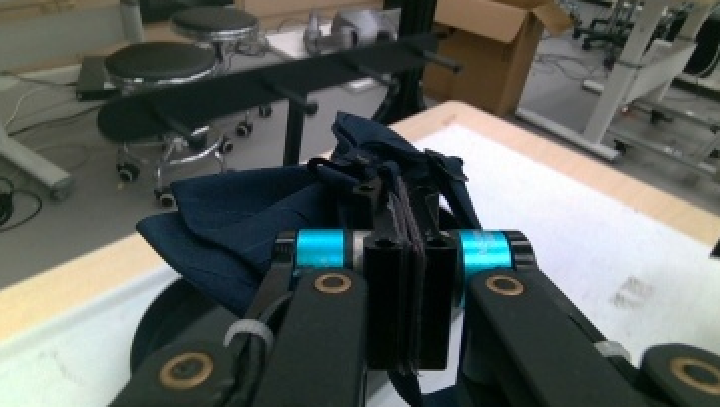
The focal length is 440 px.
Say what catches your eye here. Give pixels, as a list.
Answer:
- cloth [225, 229]

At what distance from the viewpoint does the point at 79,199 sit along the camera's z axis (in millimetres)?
1380

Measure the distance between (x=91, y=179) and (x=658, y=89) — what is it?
8.800 ft

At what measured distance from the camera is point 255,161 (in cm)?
165.9

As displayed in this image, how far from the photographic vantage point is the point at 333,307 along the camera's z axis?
6.7 centimetres

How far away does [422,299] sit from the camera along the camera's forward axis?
8.5cm

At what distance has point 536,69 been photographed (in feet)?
9.47

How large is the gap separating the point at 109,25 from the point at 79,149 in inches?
20.49

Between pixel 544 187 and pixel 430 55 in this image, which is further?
pixel 544 187

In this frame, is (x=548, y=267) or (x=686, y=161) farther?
(x=686, y=161)

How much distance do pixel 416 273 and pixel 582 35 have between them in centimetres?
429.4

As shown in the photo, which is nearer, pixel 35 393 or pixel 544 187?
pixel 35 393

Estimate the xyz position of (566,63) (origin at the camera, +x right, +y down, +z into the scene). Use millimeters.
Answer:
(1459, -994, 3077)

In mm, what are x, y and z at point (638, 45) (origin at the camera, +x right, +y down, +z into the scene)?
(1111, -633, 1738)

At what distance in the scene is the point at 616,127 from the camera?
2200 millimetres

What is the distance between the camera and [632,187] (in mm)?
576

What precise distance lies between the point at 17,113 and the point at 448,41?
194.6cm

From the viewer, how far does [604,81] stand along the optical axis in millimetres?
2804
